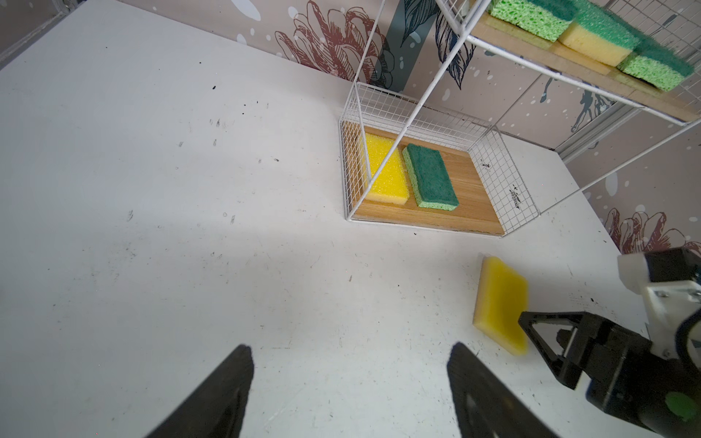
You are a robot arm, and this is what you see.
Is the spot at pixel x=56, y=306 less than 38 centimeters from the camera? Yes
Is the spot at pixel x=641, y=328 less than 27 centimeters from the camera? No
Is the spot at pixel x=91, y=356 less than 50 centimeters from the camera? Yes
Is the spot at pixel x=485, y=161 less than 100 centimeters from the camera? Yes
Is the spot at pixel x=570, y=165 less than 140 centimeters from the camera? Yes
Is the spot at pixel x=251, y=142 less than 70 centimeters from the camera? Yes
